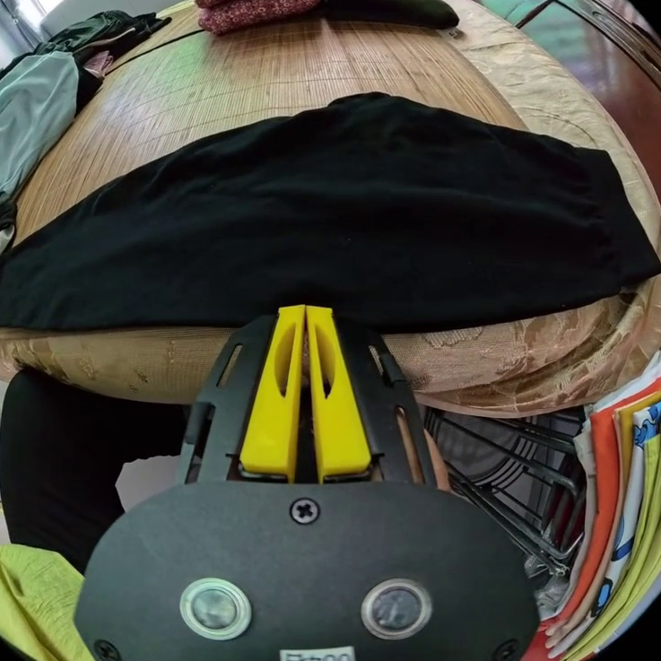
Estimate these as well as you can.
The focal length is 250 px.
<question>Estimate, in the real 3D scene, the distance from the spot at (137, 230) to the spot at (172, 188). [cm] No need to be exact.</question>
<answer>6 centimeters</answer>
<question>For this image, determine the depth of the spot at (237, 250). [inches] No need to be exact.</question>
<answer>8 inches</answer>
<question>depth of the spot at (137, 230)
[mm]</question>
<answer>205 millimeters</answer>
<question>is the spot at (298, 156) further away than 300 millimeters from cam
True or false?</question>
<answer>false</answer>
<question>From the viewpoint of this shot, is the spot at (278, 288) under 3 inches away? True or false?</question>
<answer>false</answer>
